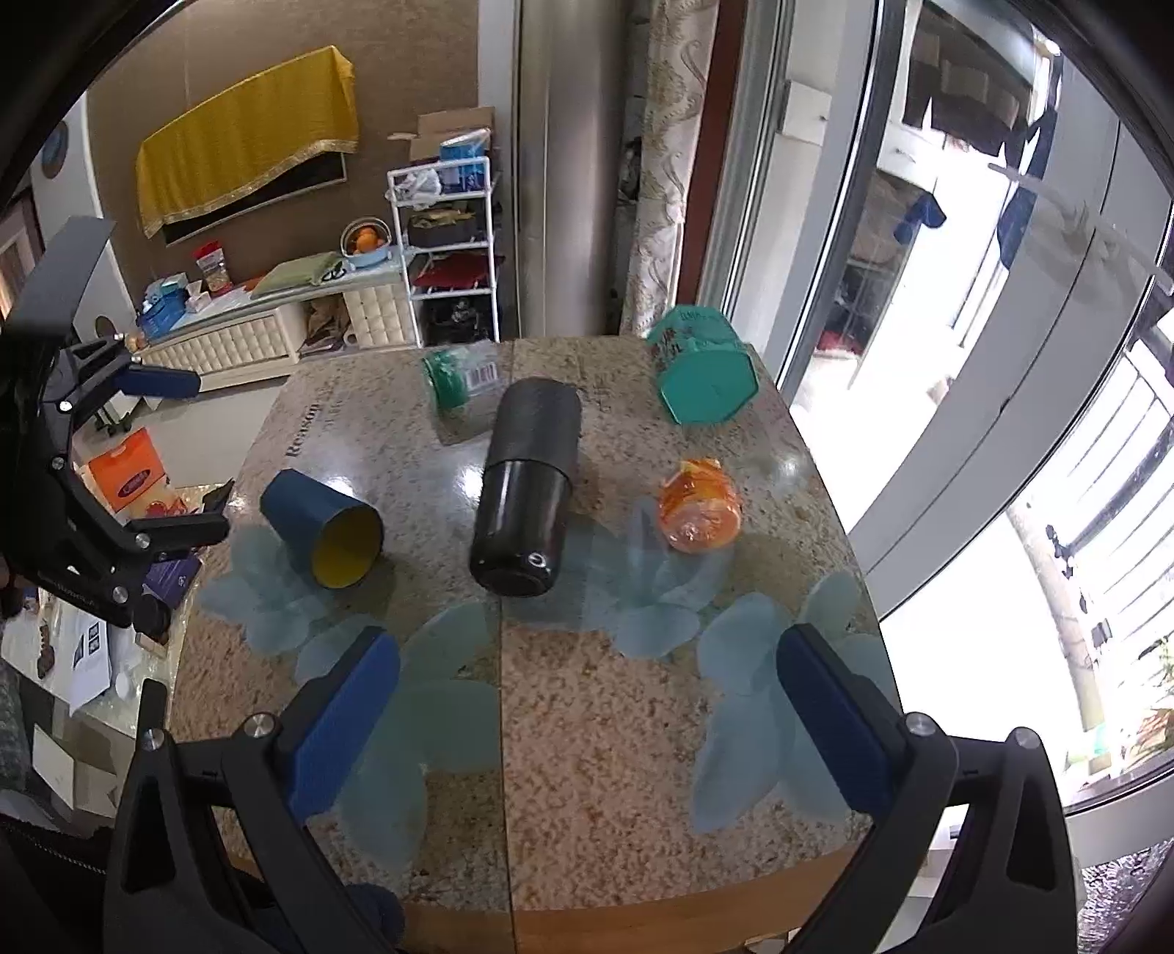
1. Would shifting the orange packet at (698, 505) a little to the right in the picture bring it closer to the green label at (454, 379) there?
1) yes
2) no
2) no
2. Split the photo with one vertical cut so the black flask at (525, 489) and the cup at (321, 527) land in different parts: is the cup at (321, 527) in the left or right part?
1) left
2) right
1) left
3. A scan reads the image's pixels row by row starting from the bottom. Which does it reach first, the green label at (454, 379) or the cup at (321, 527)?
1) the cup
2) the green label
1) the cup
4. Is a leftward sweep from the image centre the one that risks meeting the cup at (321, 527)?
1) no
2) yes
2) yes
